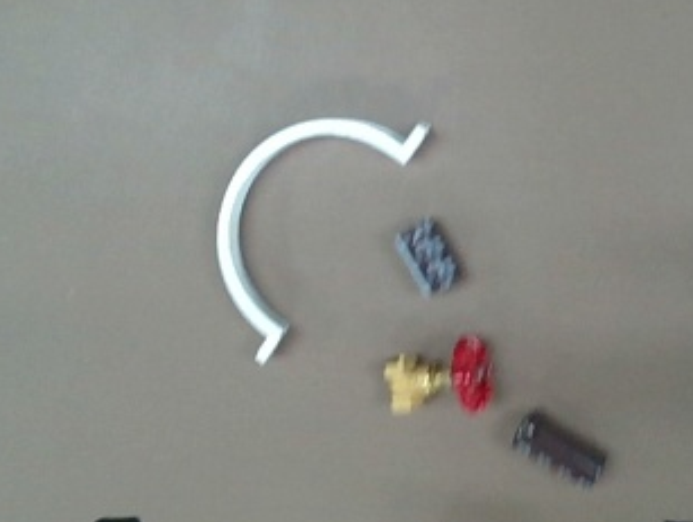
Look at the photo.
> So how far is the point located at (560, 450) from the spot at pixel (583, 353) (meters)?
0.070 m.
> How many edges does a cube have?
Twelve edges.
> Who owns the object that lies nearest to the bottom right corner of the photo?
The photo does not show who owns that object.
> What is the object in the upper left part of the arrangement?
It is a pale, C-shaped curved piece with a short straight tab at each end.
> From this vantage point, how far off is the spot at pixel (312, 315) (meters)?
0.643 m.
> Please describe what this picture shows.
The picture shows a pale curved piece, a small blue-grey block, a brass-coloured fitting with a red wheel-like handle, and a dark rectangular component with small prongs, all lying on a plain greyish-brown surface.
